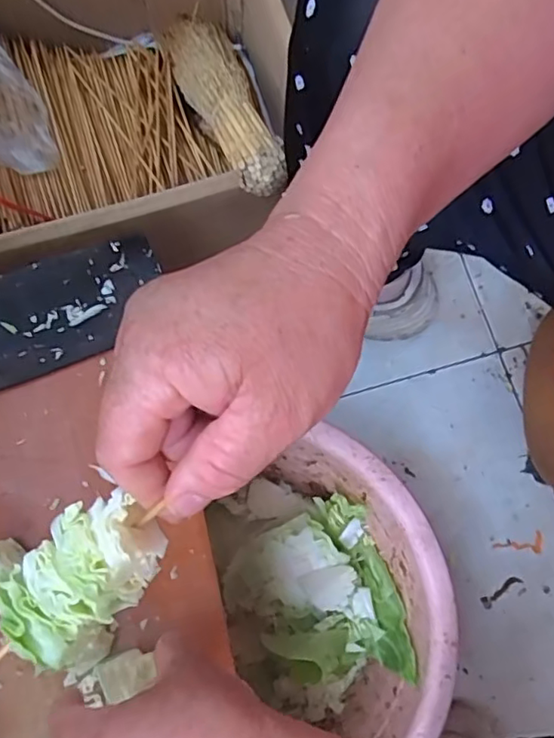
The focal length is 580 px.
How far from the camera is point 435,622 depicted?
48.6cm

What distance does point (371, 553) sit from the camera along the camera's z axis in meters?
0.565

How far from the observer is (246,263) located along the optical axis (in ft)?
0.654

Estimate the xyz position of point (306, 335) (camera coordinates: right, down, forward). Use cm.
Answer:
(0.9, -1.0, 19.1)

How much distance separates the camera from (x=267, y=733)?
24.2 cm

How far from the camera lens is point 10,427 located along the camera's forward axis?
40.7 centimetres

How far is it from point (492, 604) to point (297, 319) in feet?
1.922

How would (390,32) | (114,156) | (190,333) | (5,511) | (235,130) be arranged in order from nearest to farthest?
(190,333) < (390,32) < (5,511) < (235,130) < (114,156)

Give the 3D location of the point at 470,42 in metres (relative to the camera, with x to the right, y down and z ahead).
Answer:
(0.068, -0.114, 0.222)

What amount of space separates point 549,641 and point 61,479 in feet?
1.827

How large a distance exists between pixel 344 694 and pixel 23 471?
399 millimetres

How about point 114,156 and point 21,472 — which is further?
point 114,156

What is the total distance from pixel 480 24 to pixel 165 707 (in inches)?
12.18

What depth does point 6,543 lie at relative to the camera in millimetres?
374

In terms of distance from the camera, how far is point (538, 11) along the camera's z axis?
22.5cm

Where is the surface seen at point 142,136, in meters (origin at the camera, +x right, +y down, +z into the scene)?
(-0.142, -0.239, 0.631)

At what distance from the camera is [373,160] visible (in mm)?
208

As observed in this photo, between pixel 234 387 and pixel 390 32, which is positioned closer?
pixel 234 387

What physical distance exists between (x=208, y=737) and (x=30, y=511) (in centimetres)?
21.7

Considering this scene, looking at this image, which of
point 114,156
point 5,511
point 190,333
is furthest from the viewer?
point 114,156

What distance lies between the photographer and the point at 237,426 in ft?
0.636

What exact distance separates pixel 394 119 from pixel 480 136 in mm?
45

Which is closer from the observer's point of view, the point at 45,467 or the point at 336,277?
the point at 336,277
